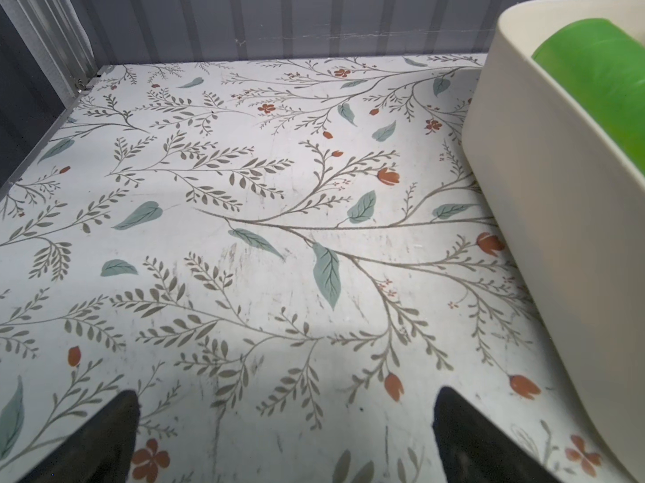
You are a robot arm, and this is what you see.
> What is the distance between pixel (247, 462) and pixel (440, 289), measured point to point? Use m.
0.122 m
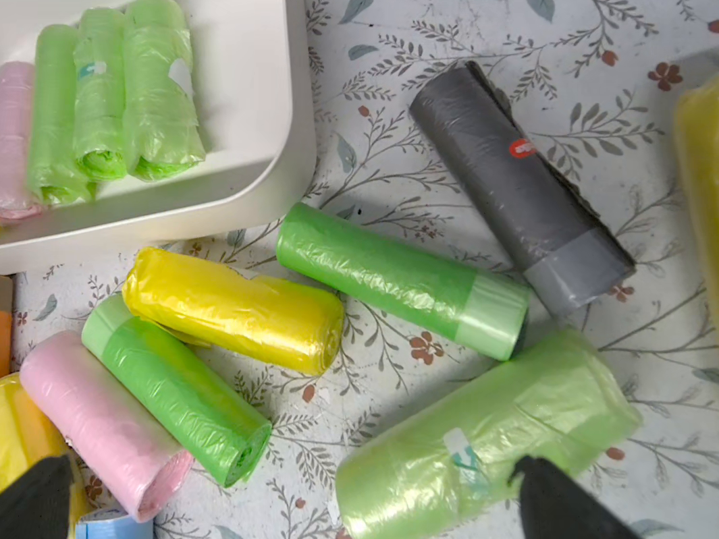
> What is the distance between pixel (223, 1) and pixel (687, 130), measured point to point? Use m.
0.352 m
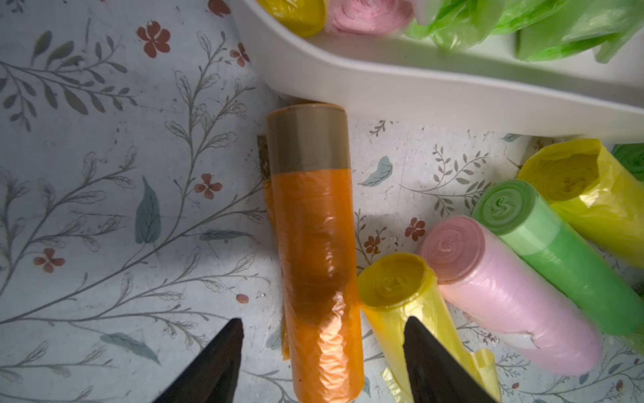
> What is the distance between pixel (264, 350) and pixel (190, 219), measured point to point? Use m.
0.092 m
